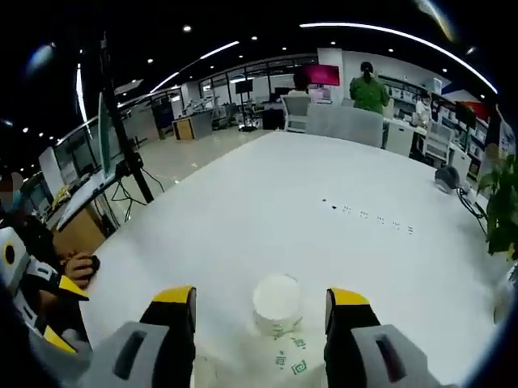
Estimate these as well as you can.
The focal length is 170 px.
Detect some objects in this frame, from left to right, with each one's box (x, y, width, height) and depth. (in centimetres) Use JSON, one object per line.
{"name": "white office chair", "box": [282, 95, 29, 38], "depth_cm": 178.5}
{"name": "pink monitor screen", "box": [304, 65, 36, 21], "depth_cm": 191.5}
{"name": "white office chair", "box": [306, 104, 77, 44], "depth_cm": 75.6}

